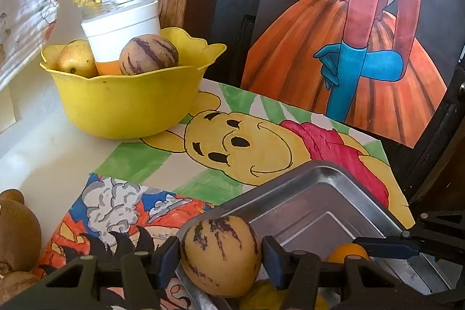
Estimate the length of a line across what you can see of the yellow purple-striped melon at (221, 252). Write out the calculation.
Physical size ~ 4.8 cm
Edge pixels: (220, 297), (222, 216)
Apparent size = sqrt((222 - 220)**2 + (297 - 216)**2) = 81 px
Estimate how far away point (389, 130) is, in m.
0.620
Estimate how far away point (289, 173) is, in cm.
24.3
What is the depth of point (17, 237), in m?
0.126
